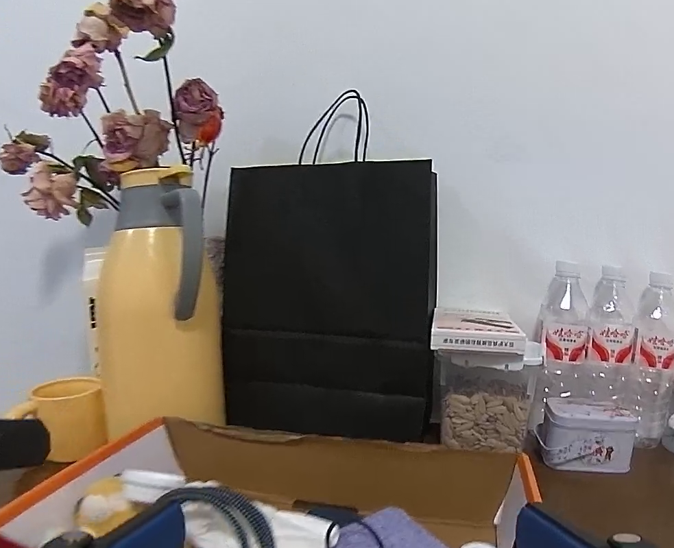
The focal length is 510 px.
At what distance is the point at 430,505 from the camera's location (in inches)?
15.16

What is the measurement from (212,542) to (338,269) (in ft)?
1.199

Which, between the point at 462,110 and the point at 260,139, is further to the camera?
the point at 260,139

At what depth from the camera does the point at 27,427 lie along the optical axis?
16.4 cm

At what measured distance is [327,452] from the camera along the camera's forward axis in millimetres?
406

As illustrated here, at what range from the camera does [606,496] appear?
0.420m

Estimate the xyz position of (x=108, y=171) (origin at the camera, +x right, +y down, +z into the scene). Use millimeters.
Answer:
(-260, -128, 543)

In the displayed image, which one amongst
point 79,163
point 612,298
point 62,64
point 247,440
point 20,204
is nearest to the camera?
point 247,440

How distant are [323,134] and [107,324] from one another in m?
0.380

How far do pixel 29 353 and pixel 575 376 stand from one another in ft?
3.104

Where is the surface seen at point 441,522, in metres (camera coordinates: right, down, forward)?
(0.087, 0.204, 0.381)

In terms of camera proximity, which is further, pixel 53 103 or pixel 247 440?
pixel 53 103

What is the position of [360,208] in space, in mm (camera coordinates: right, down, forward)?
(26, -75, 573)

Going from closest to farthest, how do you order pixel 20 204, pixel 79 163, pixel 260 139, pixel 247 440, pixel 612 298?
pixel 247 440 → pixel 612 298 → pixel 79 163 → pixel 260 139 → pixel 20 204

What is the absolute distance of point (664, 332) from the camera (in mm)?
532

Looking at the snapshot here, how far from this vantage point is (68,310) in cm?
82.9

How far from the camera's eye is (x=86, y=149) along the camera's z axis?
801mm

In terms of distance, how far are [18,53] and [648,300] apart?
3.957ft

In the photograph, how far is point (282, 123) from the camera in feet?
2.323

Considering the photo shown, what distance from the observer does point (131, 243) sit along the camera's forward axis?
0.494 metres

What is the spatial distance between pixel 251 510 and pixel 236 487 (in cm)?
19.2

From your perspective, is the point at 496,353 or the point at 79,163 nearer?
the point at 496,353

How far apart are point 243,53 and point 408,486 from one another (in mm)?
643
